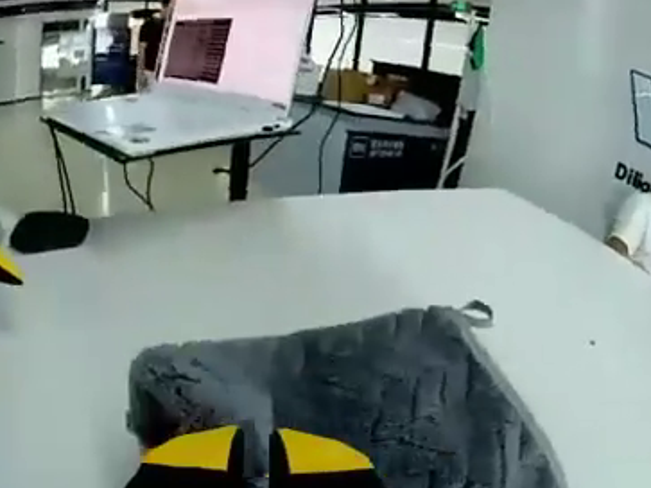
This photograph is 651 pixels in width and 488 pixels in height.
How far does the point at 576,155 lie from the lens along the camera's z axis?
2.362 metres

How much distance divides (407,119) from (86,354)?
257.7cm

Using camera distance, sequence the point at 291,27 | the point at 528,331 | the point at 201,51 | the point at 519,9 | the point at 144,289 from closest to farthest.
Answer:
1. the point at 144,289
2. the point at 528,331
3. the point at 291,27
4. the point at 201,51
5. the point at 519,9

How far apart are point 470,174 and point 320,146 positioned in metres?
1.385

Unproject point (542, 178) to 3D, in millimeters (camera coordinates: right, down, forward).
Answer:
(1737, -502, 2595)

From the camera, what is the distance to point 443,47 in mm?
3495

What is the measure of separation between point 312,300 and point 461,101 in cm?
254.1

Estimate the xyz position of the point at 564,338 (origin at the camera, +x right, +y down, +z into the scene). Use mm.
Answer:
(252, 94, 326)

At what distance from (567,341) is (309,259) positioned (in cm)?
28.8

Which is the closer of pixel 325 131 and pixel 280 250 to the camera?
pixel 280 250

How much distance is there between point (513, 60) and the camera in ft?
8.195

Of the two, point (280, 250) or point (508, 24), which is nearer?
point (280, 250)

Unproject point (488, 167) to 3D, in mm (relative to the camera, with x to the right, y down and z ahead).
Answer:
(1360, -612, 2854)

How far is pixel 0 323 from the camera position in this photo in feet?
0.632

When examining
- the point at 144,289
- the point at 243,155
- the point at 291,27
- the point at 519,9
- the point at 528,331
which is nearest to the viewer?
the point at 144,289

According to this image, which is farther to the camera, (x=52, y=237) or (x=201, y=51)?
(x=201, y=51)

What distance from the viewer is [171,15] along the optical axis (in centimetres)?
62.4

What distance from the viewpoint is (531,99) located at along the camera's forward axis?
2.500 m

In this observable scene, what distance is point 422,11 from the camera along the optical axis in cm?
352.0

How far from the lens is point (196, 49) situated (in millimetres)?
606

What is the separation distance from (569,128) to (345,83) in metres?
1.836

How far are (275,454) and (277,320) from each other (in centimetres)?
18.2

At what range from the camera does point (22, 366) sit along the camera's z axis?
0.170 m
